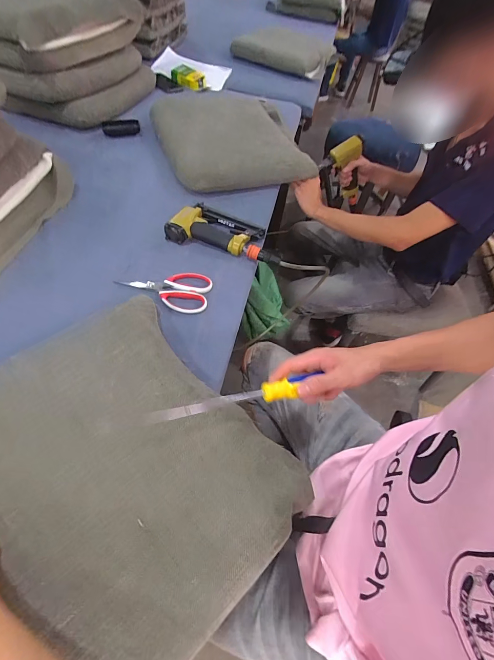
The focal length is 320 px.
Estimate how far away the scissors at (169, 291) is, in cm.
63.6
